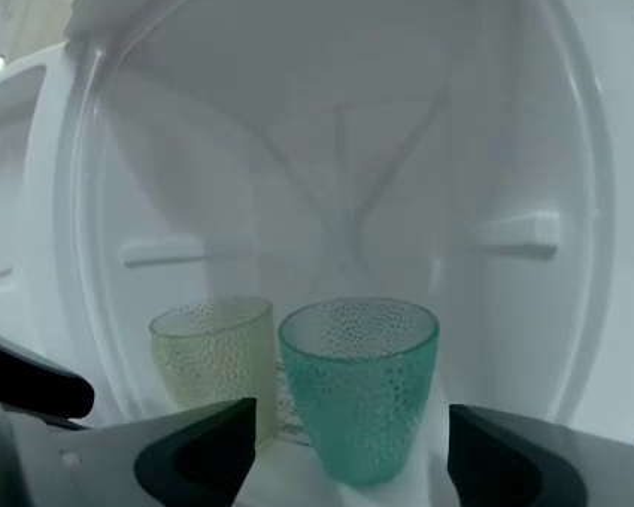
From where this photo was taken, how far away is the yellowish cup (m)? Number only. If it isn't there, say "None". -> 0.108
So how far away from us is the spot at pixel (407, 190) in this picture (m)? Number only. -> 0.191
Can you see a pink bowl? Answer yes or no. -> No.
